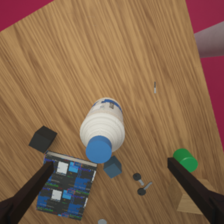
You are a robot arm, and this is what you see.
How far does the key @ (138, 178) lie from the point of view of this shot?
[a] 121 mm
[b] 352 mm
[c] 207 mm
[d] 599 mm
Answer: [b] 352 mm
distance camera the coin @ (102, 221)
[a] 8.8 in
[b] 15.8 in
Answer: [b] 15.8 in
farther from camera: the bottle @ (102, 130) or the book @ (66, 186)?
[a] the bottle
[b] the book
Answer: [b] the book
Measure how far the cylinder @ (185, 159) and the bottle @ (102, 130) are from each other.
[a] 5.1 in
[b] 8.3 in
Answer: [b] 8.3 in
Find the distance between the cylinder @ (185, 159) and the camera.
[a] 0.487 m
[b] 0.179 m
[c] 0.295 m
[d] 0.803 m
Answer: [c] 0.295 m
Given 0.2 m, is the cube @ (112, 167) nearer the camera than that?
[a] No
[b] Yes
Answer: [a] No
